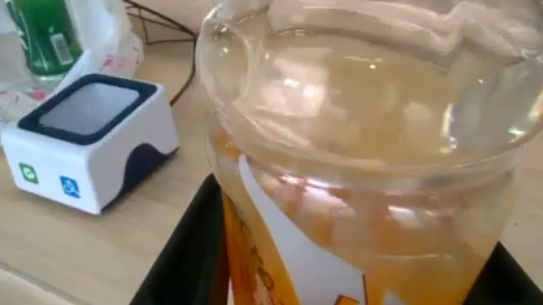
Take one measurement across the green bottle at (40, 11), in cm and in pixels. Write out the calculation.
Actual size ~ 6.3 cm
Edges: (14, 22), (65, 3)
Apparent size = sqrt((65 - 14)**2 + (22 - 3)**2) = 54 px
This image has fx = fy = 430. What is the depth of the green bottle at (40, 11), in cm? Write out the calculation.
Distance = focal length * actual size / apparent size = 430 * 6.3 / 54 = 50.2 cm
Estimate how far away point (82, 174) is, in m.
0.319
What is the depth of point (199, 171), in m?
0.396
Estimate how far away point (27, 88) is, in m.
0.536
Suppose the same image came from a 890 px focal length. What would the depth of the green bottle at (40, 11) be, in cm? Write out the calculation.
Distance = focal length * actual size / apparent size = 890 * 6.3 / 54 = 103.8 cm
